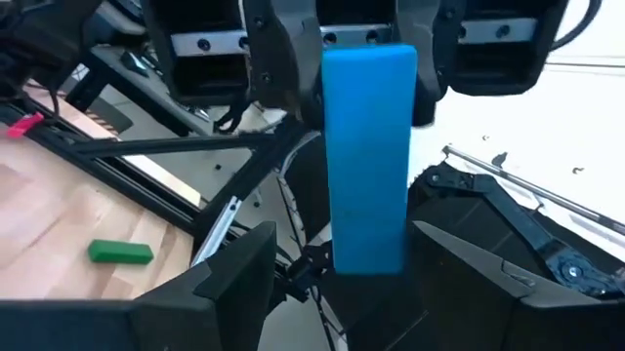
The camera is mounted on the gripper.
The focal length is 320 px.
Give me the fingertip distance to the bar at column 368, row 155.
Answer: My estimate: 3.2 centimeters.
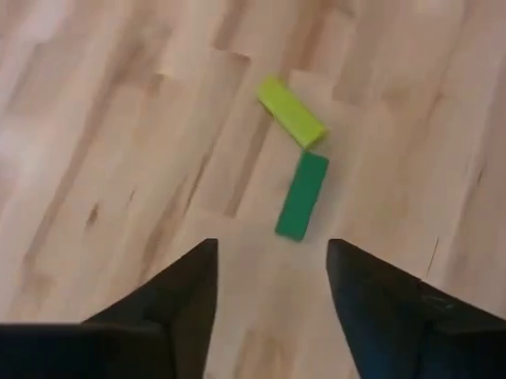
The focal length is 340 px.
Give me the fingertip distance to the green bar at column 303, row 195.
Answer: My estimate: 18.6 centimeters.
